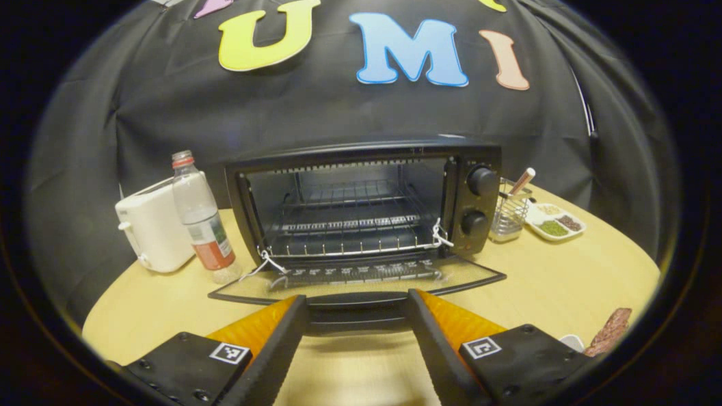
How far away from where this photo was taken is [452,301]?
0.781 feet

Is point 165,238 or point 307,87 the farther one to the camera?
point 307,87

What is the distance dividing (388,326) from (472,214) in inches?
8.01

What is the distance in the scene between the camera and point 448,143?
0.232 meters

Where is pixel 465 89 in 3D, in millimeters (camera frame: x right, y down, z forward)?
(337, -405, 544)

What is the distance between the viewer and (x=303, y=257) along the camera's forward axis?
315 mm

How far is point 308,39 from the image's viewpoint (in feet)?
1.437

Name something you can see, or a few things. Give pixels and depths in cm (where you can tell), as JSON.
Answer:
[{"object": "white toaster", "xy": [151, 233]}, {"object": "white plate", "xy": [572, 341]}, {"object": "plastic bottle", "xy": [199, 219], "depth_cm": 24.6}, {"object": "door handle", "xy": [356, 313], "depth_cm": 14.8}, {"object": "black electric oven", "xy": [363, 202]}]

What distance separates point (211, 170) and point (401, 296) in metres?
0.657

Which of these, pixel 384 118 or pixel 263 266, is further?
pixel 384 118

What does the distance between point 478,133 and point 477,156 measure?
0.474 m

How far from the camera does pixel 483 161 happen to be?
240 millimetres

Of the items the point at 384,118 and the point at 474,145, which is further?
the point at 384,118

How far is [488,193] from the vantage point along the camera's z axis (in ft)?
0.826

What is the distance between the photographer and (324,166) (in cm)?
23.2

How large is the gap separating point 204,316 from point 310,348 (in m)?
0.177

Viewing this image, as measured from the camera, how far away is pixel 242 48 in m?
0.417

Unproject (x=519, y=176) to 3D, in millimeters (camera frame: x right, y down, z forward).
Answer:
(624, -114, 684)
